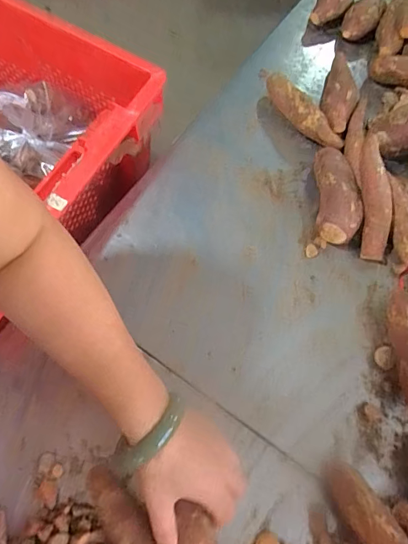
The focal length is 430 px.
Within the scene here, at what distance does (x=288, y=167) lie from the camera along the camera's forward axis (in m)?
0.618

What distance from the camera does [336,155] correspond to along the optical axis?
23.04 inches

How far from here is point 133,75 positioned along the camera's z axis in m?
0.585

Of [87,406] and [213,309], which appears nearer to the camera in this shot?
[87,406]

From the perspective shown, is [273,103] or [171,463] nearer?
[171,463]

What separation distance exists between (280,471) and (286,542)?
0.206 ft

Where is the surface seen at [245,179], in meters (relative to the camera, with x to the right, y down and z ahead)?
(0.060, -0.135, 0.610)

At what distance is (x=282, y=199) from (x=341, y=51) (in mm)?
312

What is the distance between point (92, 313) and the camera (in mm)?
375

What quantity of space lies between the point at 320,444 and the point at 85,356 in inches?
11.47

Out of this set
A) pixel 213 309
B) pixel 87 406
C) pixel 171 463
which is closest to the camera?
pixel 171 463

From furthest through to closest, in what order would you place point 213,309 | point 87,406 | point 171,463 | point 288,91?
point 288,91 > point 213,309 > point 87,406 > point 171,463

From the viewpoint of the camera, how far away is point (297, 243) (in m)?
0.575

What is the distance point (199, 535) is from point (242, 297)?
256mm

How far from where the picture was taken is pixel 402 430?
1.673ft

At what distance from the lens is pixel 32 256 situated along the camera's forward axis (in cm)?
35.3

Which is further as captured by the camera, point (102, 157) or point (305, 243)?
point (305, 243)

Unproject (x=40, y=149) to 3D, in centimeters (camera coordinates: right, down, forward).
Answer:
(-25.3, -18.9, 64.2)

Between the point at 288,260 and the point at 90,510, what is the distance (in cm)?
35.9

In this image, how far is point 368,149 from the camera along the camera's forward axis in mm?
548

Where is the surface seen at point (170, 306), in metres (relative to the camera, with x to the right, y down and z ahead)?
(-0.043, 0.042, 0.546)

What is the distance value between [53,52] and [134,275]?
0.375 m

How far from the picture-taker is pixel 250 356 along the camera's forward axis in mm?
531
